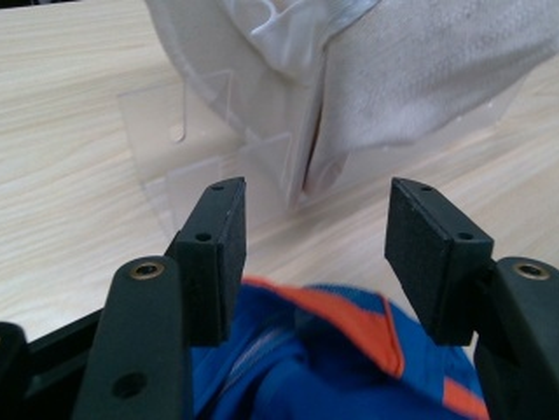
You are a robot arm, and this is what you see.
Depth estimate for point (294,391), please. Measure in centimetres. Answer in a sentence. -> Measured from the camera, point (294,391) is 14.3 centimetres away.
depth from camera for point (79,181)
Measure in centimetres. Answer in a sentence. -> Looking through the camera, point (79,181) is about 24.6 centimetres away.
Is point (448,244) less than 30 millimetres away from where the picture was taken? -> No
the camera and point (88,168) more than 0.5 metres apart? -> No
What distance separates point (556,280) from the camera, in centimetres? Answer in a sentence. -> The camera sees point (556,280) at a depth of 6.8 centimetres.
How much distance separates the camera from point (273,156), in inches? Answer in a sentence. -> The z-distance from the camera to point (273,156) is 7.5 inches.
